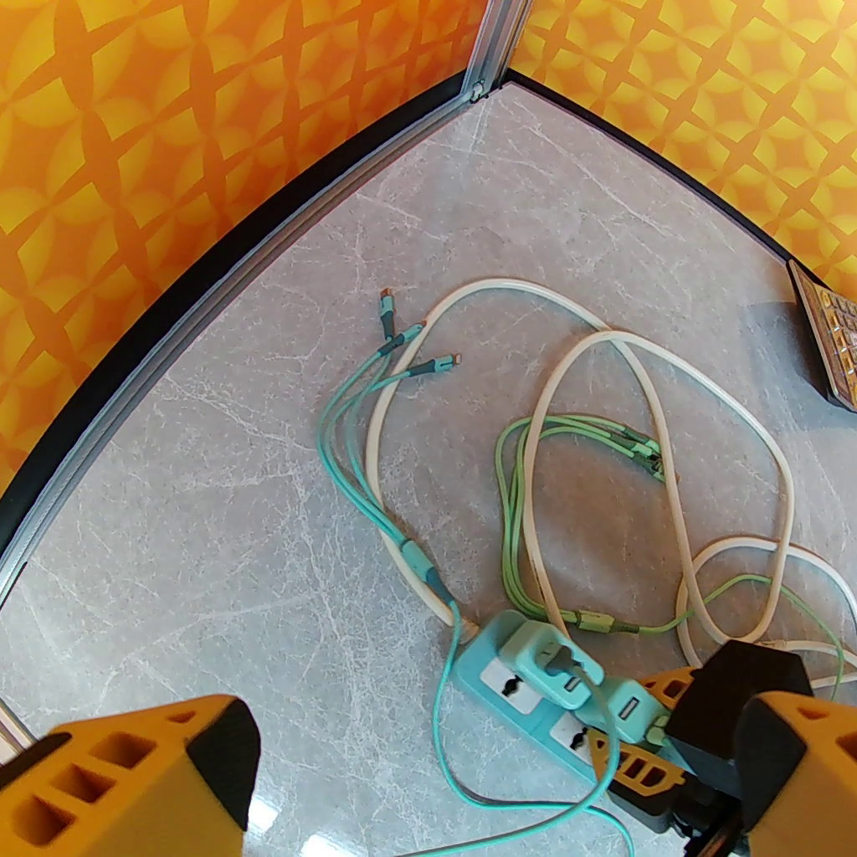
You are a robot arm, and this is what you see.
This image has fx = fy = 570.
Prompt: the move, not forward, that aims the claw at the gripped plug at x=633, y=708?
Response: Right 7.8 cm; down 12.9 cm.

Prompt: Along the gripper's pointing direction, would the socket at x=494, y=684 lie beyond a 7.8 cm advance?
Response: Yep.

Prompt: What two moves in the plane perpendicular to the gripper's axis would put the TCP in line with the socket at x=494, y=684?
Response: Right 1.6 cm; down 14.6 cm.

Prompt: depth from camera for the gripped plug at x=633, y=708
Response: About 23.2 cm.

